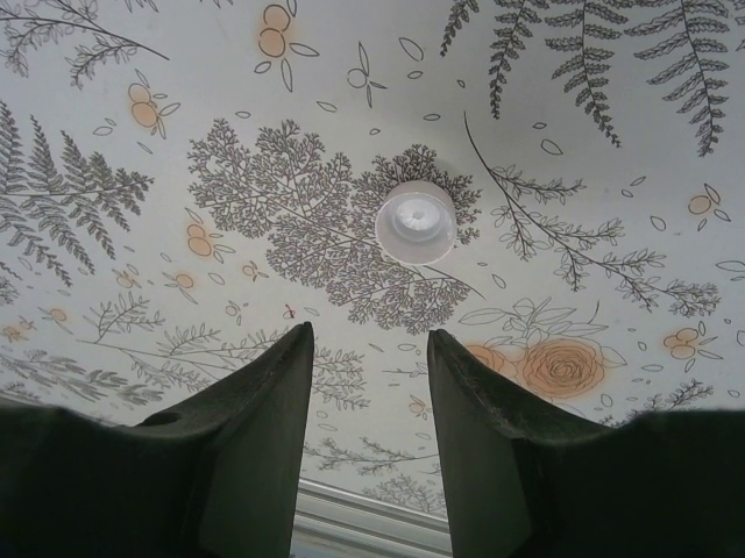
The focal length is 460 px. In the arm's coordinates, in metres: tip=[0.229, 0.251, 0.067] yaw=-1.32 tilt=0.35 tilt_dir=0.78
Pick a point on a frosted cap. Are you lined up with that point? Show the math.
Frosted cap: at (414, 223)
Spot straight below the gripper: (395, 251)
Error right in the picture ≈ 0.009 m
Error up in the picture ≈ 0.018 m
Picture right, in the arm's axes = (cos(yaw), sin(yaw)) = (cos(-1.32), sin(-1.32)) = (0.248, -0.969)
Picture up, in the arm's axes = (-sin(yaw), cos(yaw)) = (0.969, 0.248)
Move = error right × picture right + error up × picture up = 0.009 × (0.248, -0.969) + 0.018 × (0.969, 0.248) = (0.020, -0.004) m
Goal = tip + move = (0.229, 0.251) + (0.020, -0.004) = (0.249, 0.247) m
Length of the move = √(0.020² + (-0.004)²) = 0.02040 m
Lined up (within 0.02 m)? 0.02040 ≥ 0.02, so no
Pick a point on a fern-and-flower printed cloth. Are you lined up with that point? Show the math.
Fern-and-flower printed cloth: at (205, 151)
Spot straight below the gripper: (395, 251)
Error right in the picture ≈ -0.078 m
Error up in the picture ≈ 0.040 m
Picture right, in the arm's axes = (cos(yaw), sin(yaw)) = (cos(-1.32), sin(-1.32)) = (0.248, -0.969)
Picture up, in the arm's axes = (-sin(yaw), cos(yaw)) = (0.969, 0.248)
Move = error right × picture right + error up × picture up = -0.078 × (0.248, -0.969) + 0.040 × (0.969, 0.248) = (0.019, 0.086) m
Goal = tip + move = (0.229, 0.251) + (0.019, 0.086) = (0.248, 0.337) m
Length of the move = √(0.019² + 0.086²) = 0.088 m
Lined up (within 0.02 m)? 0.088 ≥ 0.02, so no
